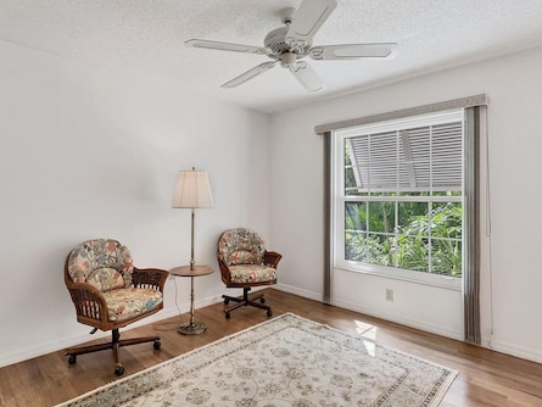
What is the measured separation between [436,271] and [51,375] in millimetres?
3490

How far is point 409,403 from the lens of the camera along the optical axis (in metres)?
2.07

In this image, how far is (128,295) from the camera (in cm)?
258

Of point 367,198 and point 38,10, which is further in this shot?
point 367,198

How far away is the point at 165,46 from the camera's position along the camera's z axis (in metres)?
2.61

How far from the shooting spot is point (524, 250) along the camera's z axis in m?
2.82

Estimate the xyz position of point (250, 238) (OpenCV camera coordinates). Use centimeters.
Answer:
(-27, 44, 410)

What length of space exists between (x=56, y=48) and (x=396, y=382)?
3.63 metres

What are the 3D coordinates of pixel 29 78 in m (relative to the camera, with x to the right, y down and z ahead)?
(-1.97, -1.02, 2.55)

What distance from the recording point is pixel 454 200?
3258 millimetres

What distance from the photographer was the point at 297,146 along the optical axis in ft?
14.4

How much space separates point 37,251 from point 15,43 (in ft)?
5.48

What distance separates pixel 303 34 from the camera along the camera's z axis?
1.85 meters

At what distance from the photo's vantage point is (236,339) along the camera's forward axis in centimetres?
293

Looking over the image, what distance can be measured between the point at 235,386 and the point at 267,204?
9.23 feet

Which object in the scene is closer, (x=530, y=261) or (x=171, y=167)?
(x=530, y=261)

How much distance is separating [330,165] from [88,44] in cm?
276

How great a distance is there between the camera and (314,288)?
167 inches

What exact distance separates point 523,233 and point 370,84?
6.48ft

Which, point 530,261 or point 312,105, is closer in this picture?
point 530,261

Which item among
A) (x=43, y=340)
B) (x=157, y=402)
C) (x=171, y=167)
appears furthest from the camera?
(x=171, y=167)

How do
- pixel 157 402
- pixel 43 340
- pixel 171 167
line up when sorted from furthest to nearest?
pixel 171 167 > pixel 43 340 > pixel 157 402

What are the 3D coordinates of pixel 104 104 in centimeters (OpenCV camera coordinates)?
(-158, -93, 299)
